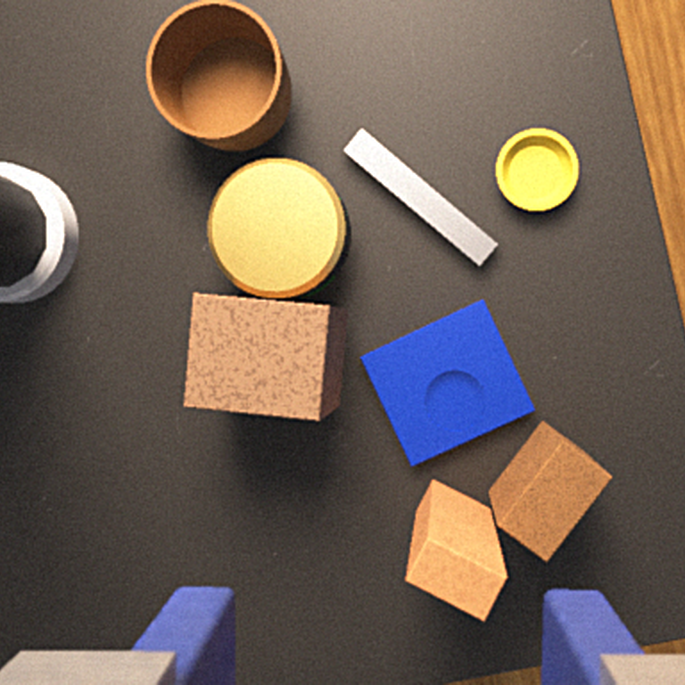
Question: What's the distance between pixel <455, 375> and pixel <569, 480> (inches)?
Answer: ~4.1 in.

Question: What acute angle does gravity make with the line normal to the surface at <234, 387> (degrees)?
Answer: ~0°.

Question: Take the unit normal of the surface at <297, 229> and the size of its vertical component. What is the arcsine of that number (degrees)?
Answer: ~90°.

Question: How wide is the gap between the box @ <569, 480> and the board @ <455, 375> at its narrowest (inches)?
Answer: ~0.4 in.

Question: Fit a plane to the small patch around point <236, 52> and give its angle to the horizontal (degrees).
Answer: ~0°.

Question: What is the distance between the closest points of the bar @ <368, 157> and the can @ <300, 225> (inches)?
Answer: ~0.9 in.

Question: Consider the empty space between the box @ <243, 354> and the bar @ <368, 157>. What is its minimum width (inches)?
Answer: ~3.0 in.

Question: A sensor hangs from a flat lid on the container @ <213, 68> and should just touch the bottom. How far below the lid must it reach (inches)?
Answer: ~1.5 in.

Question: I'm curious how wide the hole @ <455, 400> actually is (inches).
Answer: ~1.5 in.

